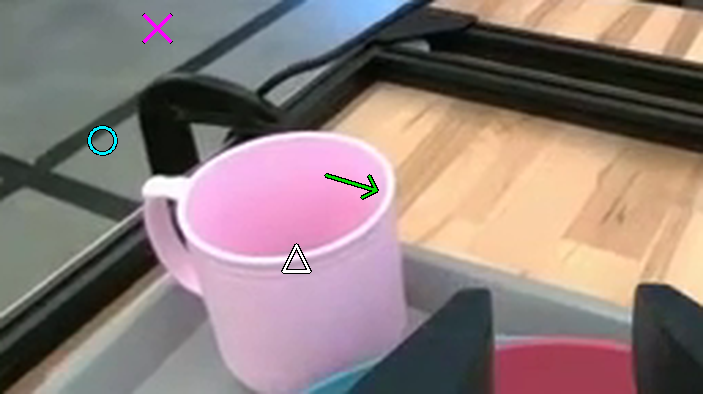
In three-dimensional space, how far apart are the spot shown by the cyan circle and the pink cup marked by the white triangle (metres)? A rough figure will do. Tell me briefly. About 2.1 meters.
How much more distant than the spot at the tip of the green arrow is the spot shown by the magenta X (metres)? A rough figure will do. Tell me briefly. Roughly 2.5 meters.
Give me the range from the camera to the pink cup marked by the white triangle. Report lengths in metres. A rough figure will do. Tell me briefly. 0.3 meters.
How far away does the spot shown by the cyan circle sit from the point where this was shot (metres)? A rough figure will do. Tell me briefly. Looks like 2.4 meters.
